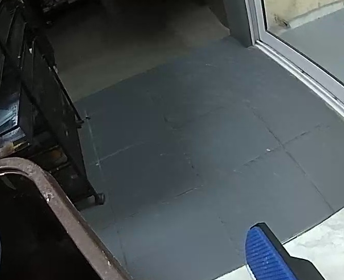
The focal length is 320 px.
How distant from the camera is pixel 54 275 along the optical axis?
35.3cm

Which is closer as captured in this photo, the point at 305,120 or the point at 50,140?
the point at 50,140

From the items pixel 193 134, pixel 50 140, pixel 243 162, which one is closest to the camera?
pixel 50 140

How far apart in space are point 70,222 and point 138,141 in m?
1.000

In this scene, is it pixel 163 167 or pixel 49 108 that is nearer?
pixel 49 108

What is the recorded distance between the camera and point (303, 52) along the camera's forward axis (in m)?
1.236

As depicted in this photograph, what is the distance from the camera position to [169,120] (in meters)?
1.234

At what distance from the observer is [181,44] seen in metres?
1.668

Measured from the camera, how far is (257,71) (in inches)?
51.73

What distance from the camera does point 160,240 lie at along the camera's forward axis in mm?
873

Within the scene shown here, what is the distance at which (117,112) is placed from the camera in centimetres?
136.7

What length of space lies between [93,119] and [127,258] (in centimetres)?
71.4

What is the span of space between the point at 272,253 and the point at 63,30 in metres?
2.672

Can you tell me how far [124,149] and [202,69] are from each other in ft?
1.812

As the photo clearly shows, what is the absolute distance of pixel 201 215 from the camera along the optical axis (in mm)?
902

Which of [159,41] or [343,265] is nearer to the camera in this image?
[343,265]

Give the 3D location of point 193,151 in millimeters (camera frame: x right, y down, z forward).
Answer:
(75, 40, 1086)

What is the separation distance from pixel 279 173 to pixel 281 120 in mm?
232

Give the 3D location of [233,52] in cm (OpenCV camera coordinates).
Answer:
(30.4, -41.7, 147.1)

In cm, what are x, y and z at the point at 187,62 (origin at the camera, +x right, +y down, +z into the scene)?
(8.2, -37.8, 151.9)

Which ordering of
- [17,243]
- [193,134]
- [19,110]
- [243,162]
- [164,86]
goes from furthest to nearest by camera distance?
[164,86]
[193,134]
[243,162]
[19,110]
[17,243]

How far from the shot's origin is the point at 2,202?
272mm

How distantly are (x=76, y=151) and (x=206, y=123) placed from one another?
1.588ft
